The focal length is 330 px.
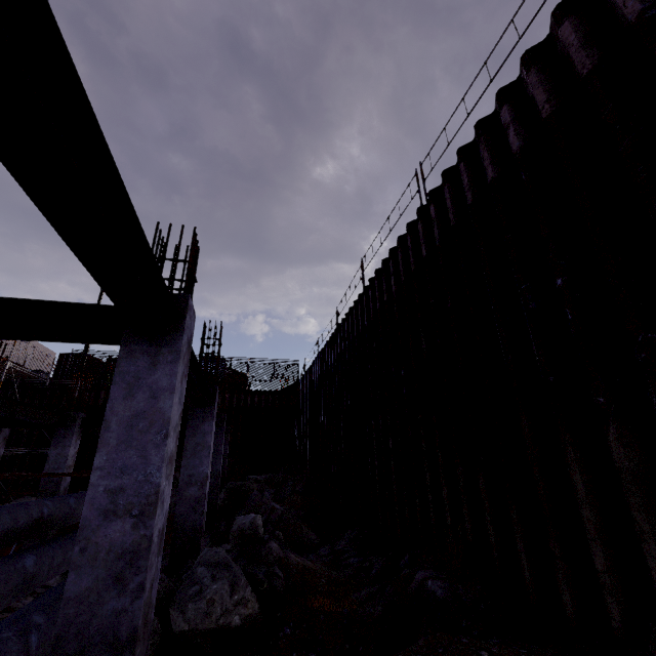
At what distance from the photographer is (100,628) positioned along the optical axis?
265 cm

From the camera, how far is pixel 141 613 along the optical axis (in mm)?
2770

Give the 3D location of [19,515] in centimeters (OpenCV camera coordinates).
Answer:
(-541, 329, 577)

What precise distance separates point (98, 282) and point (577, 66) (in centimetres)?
536

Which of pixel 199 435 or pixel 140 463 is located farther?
pixel 199 435

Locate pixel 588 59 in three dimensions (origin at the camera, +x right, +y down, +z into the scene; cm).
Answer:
(281, -289, 354)

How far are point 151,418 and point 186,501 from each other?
5143mm

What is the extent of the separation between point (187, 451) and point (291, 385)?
1938 cm

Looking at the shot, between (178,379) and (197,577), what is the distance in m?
2.93

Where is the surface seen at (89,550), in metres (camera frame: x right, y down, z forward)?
(-2.04, 1.91, 2.81)

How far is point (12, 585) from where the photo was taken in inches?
186

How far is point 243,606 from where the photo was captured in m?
4.24

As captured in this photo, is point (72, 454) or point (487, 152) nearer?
point (487, 152)

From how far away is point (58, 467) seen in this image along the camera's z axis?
36.0 ft

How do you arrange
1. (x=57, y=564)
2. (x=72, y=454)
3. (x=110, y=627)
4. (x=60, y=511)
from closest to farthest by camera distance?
(x=110, y=627), (x=57, y=564), (x=60, y=511), (x=72, y=454)

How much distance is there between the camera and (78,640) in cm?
259

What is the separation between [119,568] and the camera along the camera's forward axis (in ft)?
9.22

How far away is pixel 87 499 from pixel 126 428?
639mm

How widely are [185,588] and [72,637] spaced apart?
1.92 m

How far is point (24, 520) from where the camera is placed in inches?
229

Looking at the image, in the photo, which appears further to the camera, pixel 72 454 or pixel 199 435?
pixel 72 454

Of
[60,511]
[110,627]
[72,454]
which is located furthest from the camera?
[72,454]

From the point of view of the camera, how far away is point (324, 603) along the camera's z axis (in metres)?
5.09
